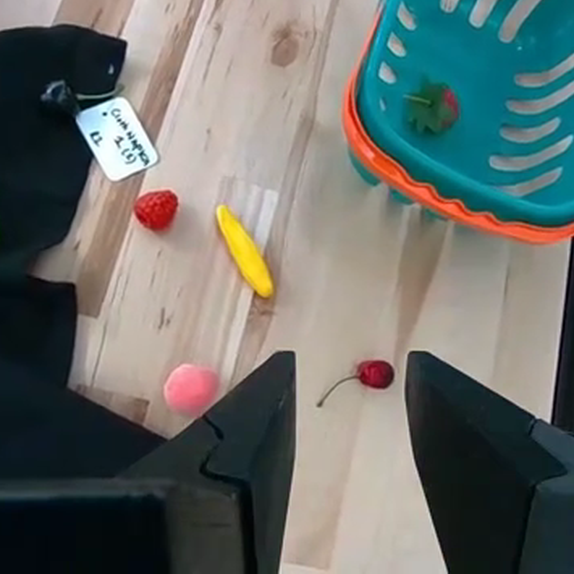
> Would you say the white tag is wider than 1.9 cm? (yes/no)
Yes
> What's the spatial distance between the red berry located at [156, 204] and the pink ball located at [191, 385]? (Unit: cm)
11.4 cm
